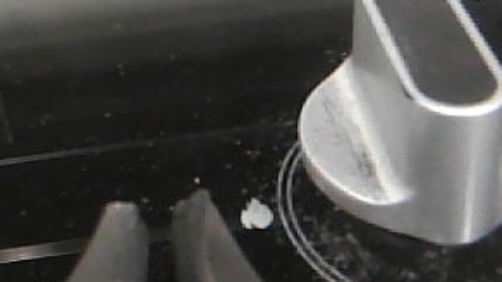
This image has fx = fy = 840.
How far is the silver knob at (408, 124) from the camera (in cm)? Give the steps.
True span ≈ 4.0 cm
Edges: (352, 40), (482, 235)
Span in the image = √((482 − 352)² + (235 − 40)²) = 234 px
Distance = focal length × true span / span in the image = 840 × 4.0 / 234 = 14.4 cm
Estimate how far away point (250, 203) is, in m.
0.166
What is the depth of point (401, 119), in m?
0.135
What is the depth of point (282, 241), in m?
0.157
